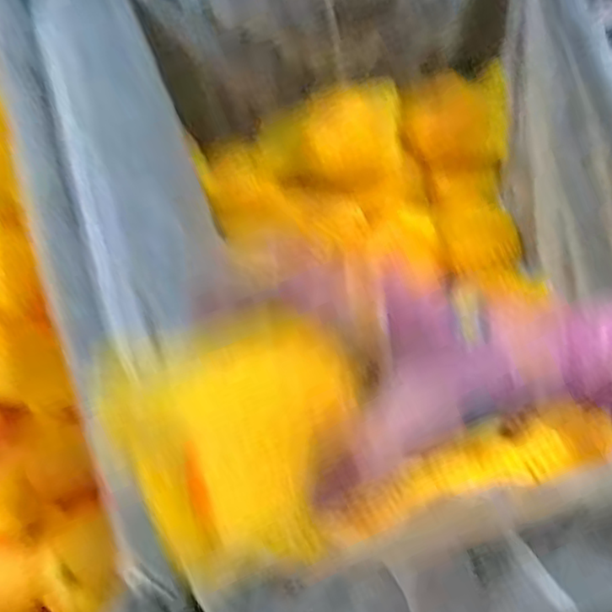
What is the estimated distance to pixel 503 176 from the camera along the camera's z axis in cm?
66.9

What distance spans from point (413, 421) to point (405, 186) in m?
0.454

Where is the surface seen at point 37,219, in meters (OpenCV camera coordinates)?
(-0.157, -0.047, 0.451)

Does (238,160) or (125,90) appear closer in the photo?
(125,90)

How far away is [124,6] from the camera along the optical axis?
53.6 cm

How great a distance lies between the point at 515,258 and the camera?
2.164 feet

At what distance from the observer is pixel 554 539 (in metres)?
0.327

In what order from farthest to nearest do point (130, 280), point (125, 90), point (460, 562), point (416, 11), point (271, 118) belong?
point (271, 118) → point (416, 11) → point (125, 90) → point (130, 280) → point (460, 562)

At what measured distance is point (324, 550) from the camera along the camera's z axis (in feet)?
1.066

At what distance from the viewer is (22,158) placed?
0.471 m

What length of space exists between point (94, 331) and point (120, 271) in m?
0.044

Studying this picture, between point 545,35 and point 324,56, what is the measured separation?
0.653 ft

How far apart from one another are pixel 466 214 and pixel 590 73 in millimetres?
202

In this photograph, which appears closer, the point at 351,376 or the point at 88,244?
the point at 351,376

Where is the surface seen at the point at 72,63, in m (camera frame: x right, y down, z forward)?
(-0.143, -0.149, 0.489)

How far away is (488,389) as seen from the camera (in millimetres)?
230

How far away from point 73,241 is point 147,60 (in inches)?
6.68

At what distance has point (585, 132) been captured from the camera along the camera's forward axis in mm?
507

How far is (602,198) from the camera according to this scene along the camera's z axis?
0.491 metres

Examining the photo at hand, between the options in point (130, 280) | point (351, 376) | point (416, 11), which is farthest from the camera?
point (416, 11)

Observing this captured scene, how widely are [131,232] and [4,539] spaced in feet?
0.750

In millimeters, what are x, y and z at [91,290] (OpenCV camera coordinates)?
(-121, -5, 427)

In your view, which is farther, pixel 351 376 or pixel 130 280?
pixel 130 280
